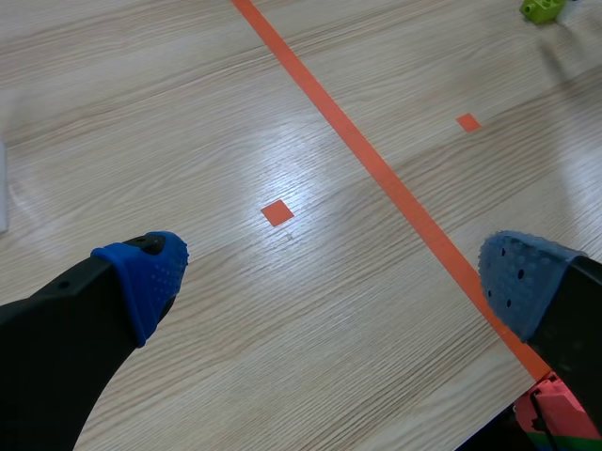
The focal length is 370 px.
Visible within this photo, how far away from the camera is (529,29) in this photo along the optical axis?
0.409 m

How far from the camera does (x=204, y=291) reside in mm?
270

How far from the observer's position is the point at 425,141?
1.108 feet

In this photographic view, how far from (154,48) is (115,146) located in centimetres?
12.3

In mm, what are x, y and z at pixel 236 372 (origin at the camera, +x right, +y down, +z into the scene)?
(-46, 95, 248)

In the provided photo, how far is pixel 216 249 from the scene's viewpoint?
28.4 cm

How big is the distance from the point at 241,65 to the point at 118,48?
4.93 inches

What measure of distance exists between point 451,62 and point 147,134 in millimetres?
310

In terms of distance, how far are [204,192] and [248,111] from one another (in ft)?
0.305

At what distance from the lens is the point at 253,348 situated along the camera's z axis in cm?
25.6

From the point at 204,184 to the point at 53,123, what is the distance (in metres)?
0.152

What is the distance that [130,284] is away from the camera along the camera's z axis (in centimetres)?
8.5

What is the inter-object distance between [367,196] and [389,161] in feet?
0.142

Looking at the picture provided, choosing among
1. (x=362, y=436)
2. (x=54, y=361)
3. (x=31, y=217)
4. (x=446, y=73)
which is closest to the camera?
(x=54, y=361)

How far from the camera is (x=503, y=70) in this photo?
1.248ft

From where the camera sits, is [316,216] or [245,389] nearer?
[245,389]

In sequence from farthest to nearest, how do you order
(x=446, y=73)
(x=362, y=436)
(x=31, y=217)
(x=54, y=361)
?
(x=446, y=73), (x=31, y=217), (x=362, y=436), (x=54, y=361)

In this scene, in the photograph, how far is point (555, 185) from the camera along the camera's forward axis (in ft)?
1.065

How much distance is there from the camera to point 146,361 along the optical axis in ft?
0.814

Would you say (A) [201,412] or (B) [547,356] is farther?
(A) [201,412]

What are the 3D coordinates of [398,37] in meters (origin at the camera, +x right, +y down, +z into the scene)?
(0.101, -0.210, 0.394)

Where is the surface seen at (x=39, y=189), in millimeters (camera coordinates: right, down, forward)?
(-215, -35, 297)

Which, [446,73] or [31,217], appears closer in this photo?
[31,217]
